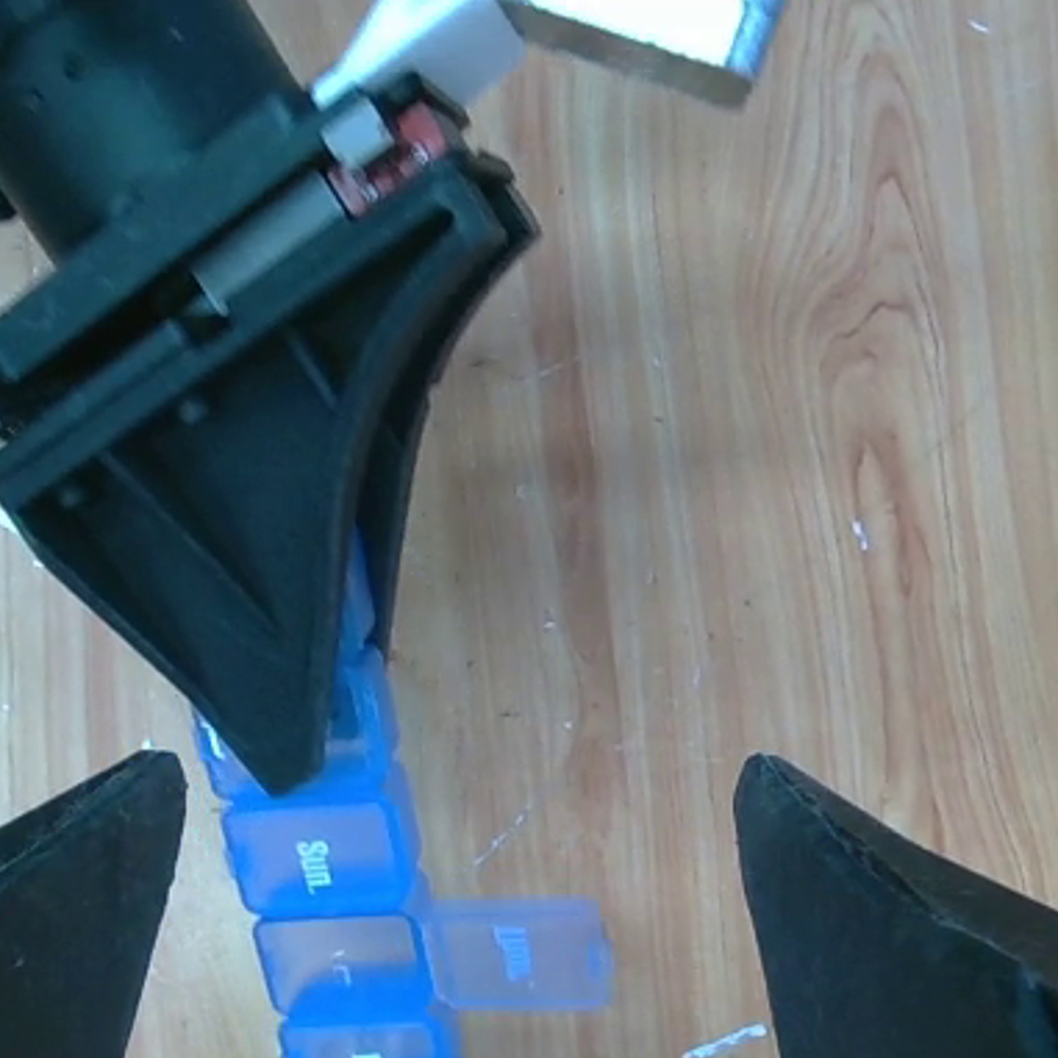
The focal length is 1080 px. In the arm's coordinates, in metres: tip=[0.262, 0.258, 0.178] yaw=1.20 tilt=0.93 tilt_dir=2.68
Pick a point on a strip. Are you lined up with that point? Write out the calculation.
Strip: pixel (351, 1014)
Spot straight below the gripper: (412, 741)
Gap right in the picture ≈ -0.016 m
Gap up in the picture ≈ -0.059 m
Picture right, in the arm's axes = (cos(yaw), sin(yaw)) = (cos(1.20), sin(1.20)) = (0.362, 0.932)
Picture up, in the arm's axes = (-sin(yaw), cos(yaw)) = (-0.932, 0.362)
Move = gap right × picture right + gap up × picture up = -0.016 × (0.362, 0.932) + (-0.059) × (-0.932, 0.362) = (0.049, -0.036) m
New position = tip + move = (0.262, 0.258) + (0.049, -0.036) = (0.311, 0.222) m
Length of the move = √(0.049² + (-0.036)²) = 0.061 m
Lined up (within 0.02 m)? 0.061 ≥ 0.02, so no
